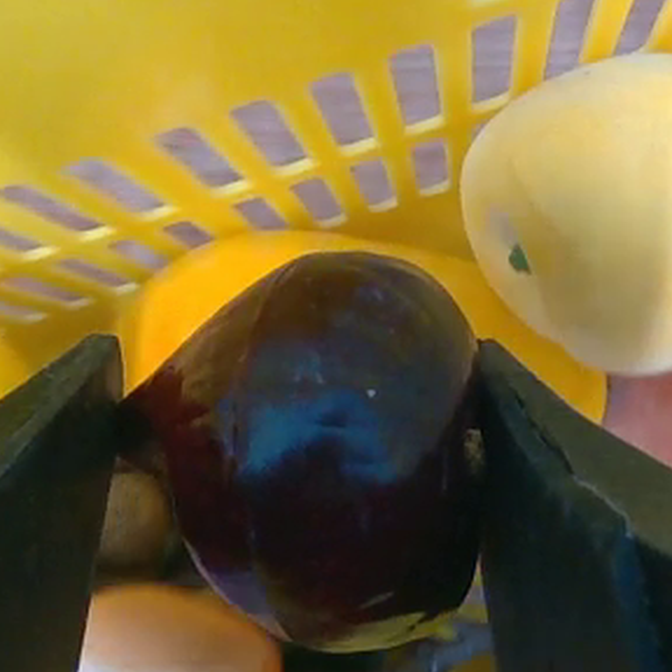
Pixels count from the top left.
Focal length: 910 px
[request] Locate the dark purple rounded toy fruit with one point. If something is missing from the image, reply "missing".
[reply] 320,463
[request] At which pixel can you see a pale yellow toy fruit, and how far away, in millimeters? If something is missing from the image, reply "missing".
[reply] 645,215, 148 mm
